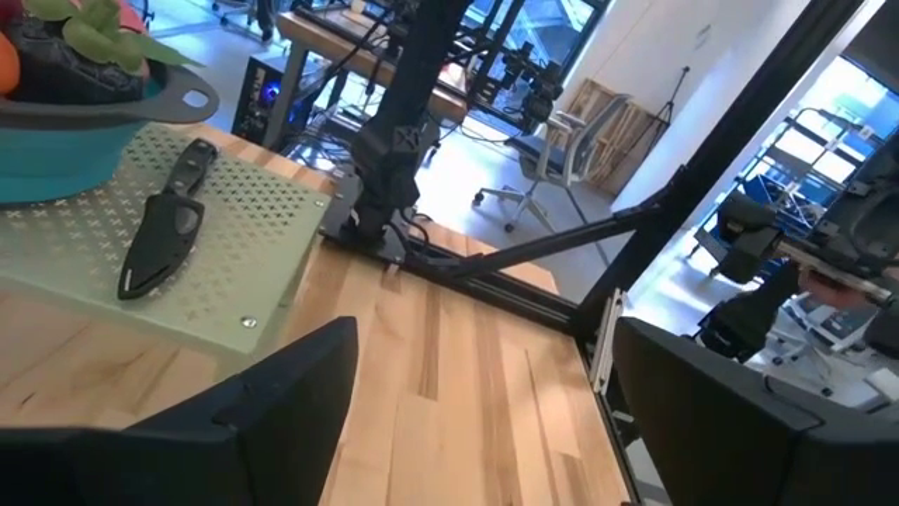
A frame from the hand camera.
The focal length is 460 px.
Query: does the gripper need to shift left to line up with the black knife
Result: Yes
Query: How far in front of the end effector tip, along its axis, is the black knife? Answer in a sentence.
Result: The black knife is 19.0 centimeters ahead.
